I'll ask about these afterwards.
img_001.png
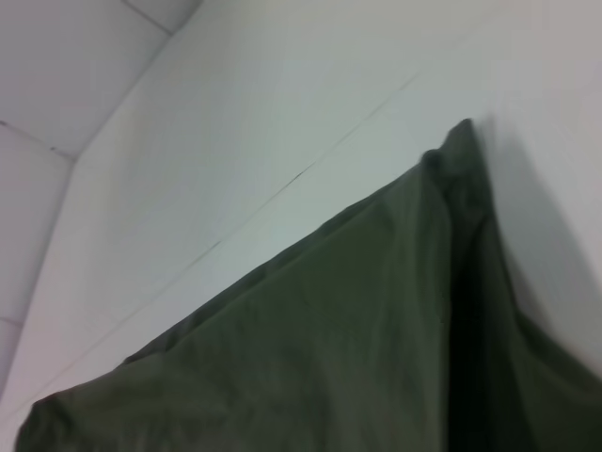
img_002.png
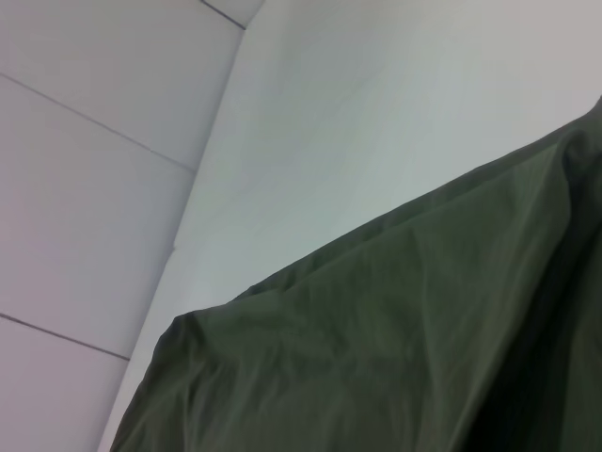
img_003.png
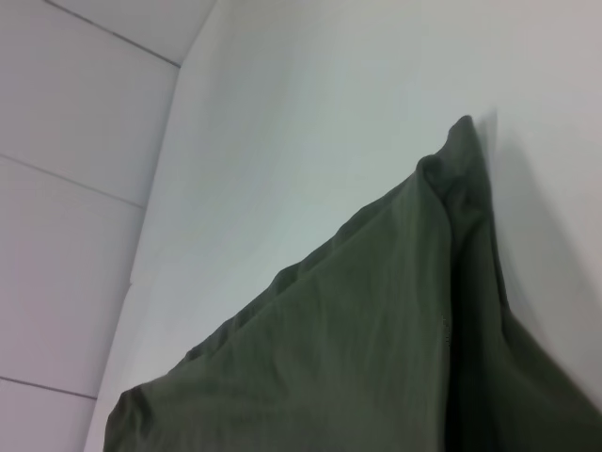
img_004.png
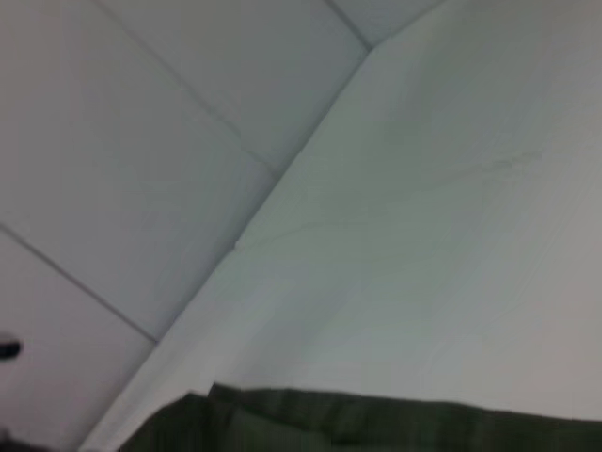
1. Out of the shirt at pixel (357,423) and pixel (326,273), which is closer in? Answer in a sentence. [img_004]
I'd say the shirt at pixel (357,423).
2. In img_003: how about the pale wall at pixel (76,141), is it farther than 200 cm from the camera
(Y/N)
N
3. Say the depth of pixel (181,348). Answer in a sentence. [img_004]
Pixel (181,348) sits about 83.4 cm away.
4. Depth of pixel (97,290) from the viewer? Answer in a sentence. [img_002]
The depth is 100.3 cm.
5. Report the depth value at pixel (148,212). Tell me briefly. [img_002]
Roughly 110.2 cm from the viewpoint.
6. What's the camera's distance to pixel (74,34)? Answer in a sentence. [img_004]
Pixel (74,34) sits about 96.1 cm away.
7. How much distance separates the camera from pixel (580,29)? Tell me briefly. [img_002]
Approximately 33.0 cm.
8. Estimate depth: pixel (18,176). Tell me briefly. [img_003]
About 109.4 cm.
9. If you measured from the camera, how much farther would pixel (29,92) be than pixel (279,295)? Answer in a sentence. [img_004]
It's 20.9 cm deeper.
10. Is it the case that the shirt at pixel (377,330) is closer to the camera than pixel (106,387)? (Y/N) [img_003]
Y
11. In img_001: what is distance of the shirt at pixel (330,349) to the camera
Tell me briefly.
32.9 cm, roughly.
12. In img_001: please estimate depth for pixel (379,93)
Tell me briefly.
Somewhere near 41.4 cm.
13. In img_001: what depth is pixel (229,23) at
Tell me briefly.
Approximately 78.7 cm.
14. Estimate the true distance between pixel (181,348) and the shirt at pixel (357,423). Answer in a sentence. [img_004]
My estimate is 48.2 cm.
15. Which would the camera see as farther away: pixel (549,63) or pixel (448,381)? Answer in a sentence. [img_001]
It's pixel (549,63).
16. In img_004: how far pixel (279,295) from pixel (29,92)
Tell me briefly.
Approximately 54.4 cm.
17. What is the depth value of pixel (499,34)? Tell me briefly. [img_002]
40.1 cm from the camera.
